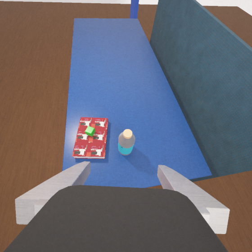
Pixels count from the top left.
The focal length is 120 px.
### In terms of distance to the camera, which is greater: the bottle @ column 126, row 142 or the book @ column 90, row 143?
book

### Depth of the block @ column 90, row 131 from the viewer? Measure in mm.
505

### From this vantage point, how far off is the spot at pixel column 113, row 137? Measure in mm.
560

